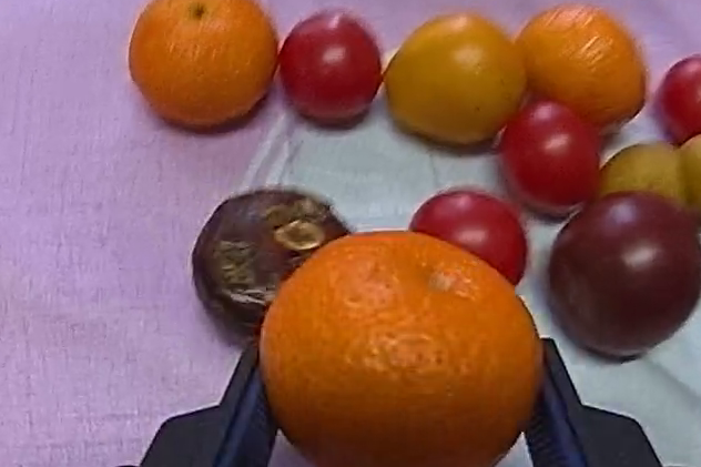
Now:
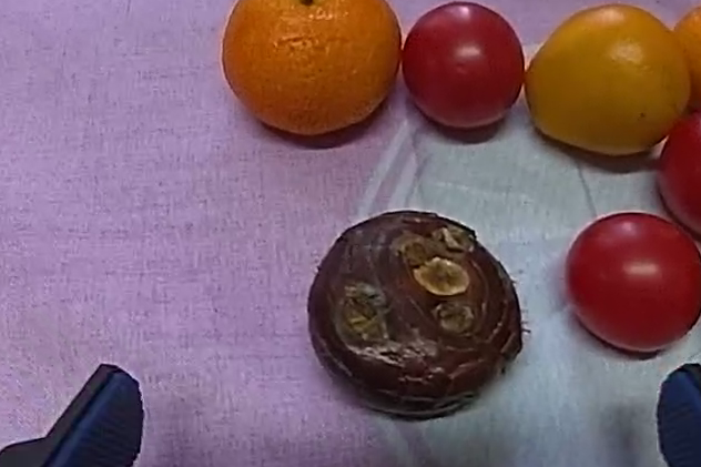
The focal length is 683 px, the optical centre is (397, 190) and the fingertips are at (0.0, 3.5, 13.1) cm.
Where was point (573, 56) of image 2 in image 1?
[421, 58]
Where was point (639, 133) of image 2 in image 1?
[478, 124]
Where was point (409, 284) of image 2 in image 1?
[271, 241]
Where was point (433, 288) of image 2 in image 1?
[291, 244]
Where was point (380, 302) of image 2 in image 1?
[246, 254]
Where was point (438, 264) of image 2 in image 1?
[297, 226]
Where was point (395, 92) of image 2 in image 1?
[273, 90]
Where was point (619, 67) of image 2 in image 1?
[459, 67]
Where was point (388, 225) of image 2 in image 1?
[260, 198]
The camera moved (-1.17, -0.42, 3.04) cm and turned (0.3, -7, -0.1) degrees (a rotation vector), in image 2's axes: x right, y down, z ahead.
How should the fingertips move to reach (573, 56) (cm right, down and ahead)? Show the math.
Same point in image 1: (421, 58)
Lens distortion: too large to triangulate
Depth by eye ~ 15.3 cm
Right of the camera ~ 4.1 cm
Down from the camera ~ -3.1 cm
Offset = (right, down, depth) - fingertips = (4.1, -3.1, 15.3) - (0.0, 3.5, 13.1) = (4.1, -6.6, 2.2) cm
Would the fingertips close on that exact spot? no
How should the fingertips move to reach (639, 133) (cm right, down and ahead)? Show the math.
Same point in image 1: (478, 124)
Lens distortion: too large to triangulate
Depth by eye ~ 15.4 cm
Right of the camera ~ 5.7 cm
Down from the camera ~ -1.3 cm
Offset = (right, down, depth) - fingertips = (5.7, -1.3, 15.4) - (0.0, 3.5, 13.1) = (5.7, -4.8, 2.3) cm
Would the fingertips close on that exact spot? no
